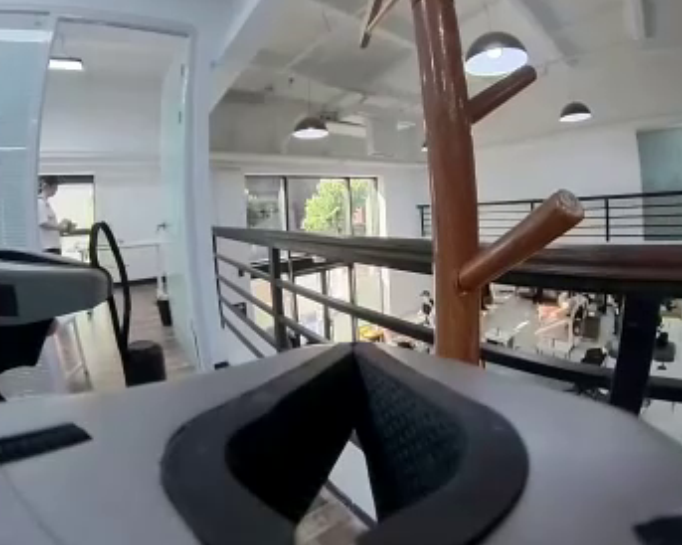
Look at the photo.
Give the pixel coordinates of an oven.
I don't see the oven anywhere in the frame.
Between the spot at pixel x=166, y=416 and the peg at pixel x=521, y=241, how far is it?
Just about 0.150 meters.
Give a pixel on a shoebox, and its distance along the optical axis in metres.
The camera can't see the shoebox from here.
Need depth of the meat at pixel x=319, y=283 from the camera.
I'd need a view that shows the meat, and this one doesn't.
